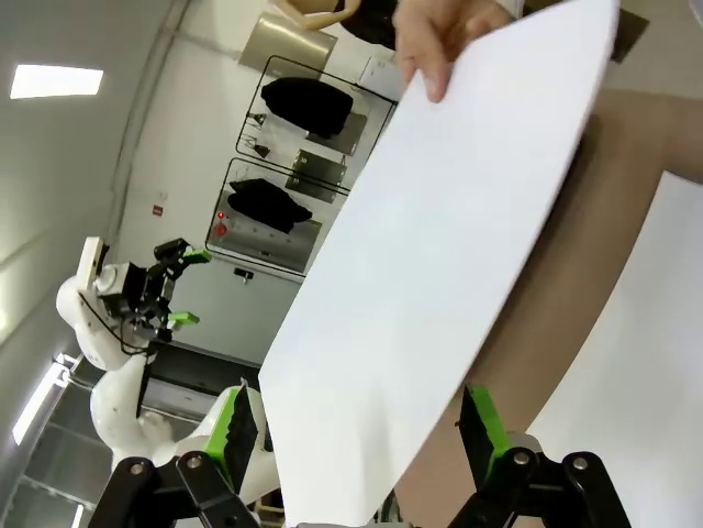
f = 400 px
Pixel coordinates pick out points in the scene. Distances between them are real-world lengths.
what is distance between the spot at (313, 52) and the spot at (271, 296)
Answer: 270.2cm
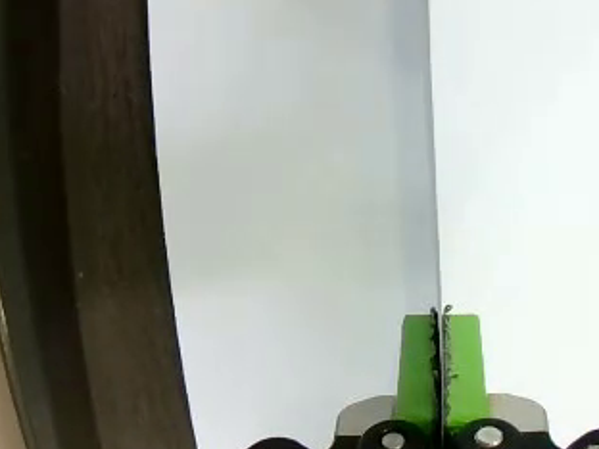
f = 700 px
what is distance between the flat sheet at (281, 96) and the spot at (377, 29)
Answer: 3.0cm
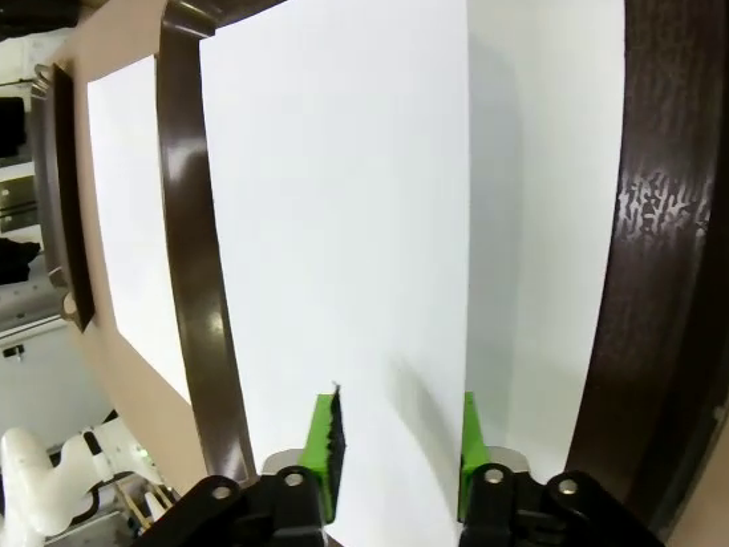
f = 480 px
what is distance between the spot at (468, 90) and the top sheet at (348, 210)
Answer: 6.3cm
